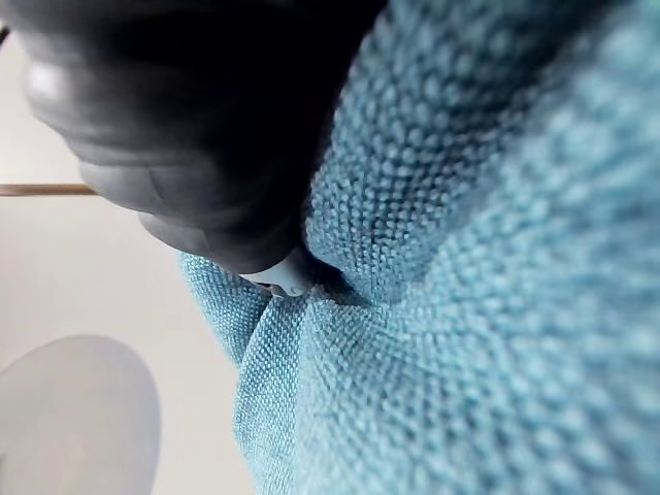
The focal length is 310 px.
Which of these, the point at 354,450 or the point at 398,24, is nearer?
the point at 398,24

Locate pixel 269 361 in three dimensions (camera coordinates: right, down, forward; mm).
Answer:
(-17, 33, 101)

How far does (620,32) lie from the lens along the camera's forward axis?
0.094 ft

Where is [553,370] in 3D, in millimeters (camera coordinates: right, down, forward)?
(29, 14, 39)

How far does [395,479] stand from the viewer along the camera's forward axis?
0.054m

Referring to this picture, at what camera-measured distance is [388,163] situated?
0.172 ft

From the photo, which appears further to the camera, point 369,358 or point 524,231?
point 369,358

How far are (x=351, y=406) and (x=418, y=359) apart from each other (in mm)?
18

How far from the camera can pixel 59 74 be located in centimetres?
3.7

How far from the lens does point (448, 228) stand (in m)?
0.055

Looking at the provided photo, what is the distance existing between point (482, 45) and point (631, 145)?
18 mm

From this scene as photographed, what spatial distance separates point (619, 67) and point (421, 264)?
0.040 meters

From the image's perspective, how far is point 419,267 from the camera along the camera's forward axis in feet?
0.211

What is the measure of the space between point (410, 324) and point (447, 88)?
0.044 meters

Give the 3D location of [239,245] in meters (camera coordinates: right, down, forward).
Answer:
(-0.020, -0.003, 0.075)

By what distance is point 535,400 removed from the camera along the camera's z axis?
4.0 centimetres

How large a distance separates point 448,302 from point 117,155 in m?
0.061

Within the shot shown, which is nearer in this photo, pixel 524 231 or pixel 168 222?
pixel 524 231

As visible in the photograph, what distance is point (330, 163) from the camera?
0.059m

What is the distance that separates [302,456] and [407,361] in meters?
0.040

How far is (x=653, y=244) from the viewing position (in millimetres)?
27
